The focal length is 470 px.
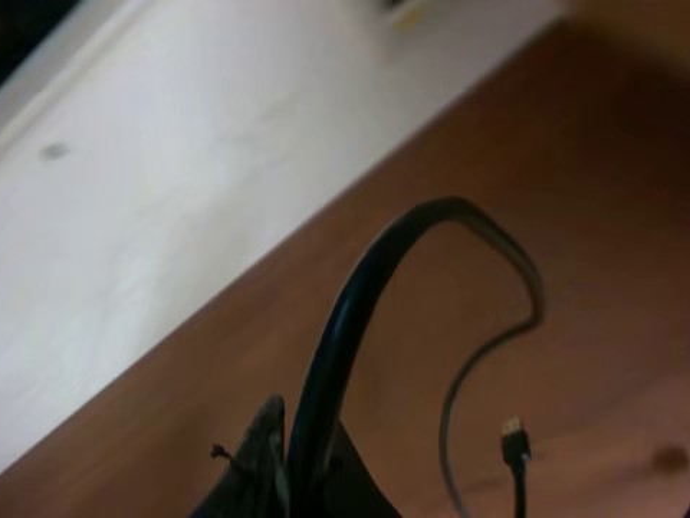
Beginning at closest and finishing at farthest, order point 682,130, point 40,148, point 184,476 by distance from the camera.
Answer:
1. point 40,148
2. point 682,130
3. point 184,476

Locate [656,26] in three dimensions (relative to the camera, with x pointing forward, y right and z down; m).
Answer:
(0.563, 0.350, -0.263)

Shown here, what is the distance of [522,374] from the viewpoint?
1.624ft

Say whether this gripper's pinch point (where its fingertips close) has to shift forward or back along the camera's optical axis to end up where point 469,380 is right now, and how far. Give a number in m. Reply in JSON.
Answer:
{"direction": "forward", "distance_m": 0.419}

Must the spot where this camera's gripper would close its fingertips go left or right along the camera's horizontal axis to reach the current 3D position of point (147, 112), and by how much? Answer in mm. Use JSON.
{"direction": "left", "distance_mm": 203}

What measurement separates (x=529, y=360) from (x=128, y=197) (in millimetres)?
483

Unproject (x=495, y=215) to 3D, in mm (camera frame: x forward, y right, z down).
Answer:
(581, 178, -53)

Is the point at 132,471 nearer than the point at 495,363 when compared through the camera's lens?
No

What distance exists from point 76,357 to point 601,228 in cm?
72.0

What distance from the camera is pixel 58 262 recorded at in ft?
1.799

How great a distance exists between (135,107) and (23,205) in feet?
0.548

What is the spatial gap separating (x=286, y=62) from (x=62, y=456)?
0.714 m

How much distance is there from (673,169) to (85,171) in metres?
0.627

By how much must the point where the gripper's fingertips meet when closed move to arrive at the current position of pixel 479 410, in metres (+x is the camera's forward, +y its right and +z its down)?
(0.403, 0.147, 0.122)

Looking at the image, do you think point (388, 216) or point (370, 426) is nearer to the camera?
point (370, 426)

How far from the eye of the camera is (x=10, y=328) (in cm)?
57.9

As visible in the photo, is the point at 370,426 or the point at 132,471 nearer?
the point at 370,426

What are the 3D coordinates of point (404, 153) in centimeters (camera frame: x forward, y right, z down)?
(68.1, 8.4, -15.2)

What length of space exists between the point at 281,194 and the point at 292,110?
129 mm

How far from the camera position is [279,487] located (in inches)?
2.40

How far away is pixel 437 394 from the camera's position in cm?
52.1

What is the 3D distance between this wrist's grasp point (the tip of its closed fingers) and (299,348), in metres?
0.536

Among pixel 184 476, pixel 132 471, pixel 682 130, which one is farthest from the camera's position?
pixel 132 471

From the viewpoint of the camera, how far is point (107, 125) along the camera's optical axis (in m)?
0.469

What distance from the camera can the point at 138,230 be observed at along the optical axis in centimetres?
57.7

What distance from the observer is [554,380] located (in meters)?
0.480

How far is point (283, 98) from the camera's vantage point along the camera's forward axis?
0.554 metres
